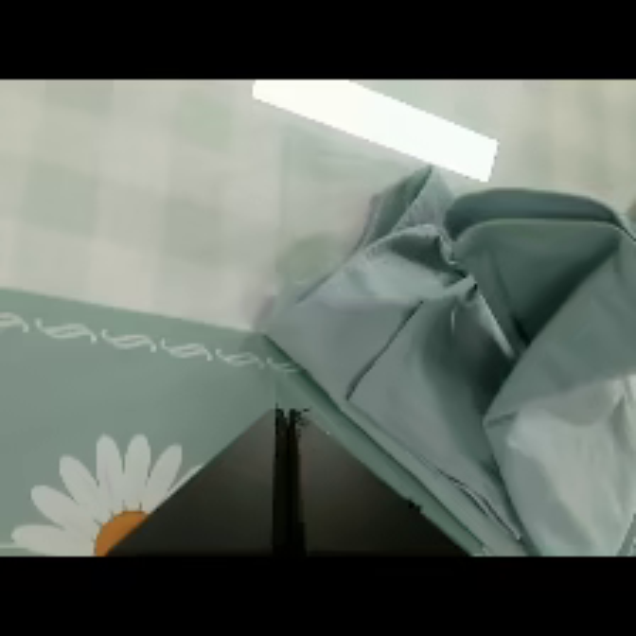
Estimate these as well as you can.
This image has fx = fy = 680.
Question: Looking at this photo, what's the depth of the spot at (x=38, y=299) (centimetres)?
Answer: 36.3 cm

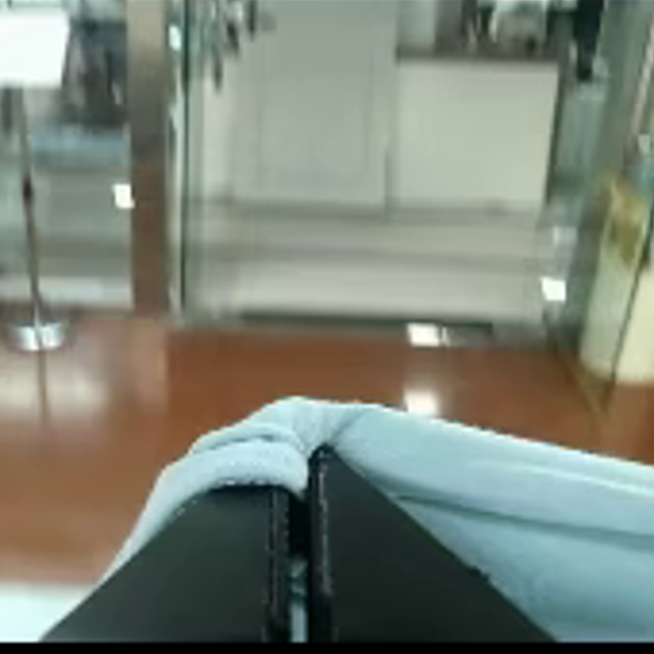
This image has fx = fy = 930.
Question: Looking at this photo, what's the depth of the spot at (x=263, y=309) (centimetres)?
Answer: 153.1 cm

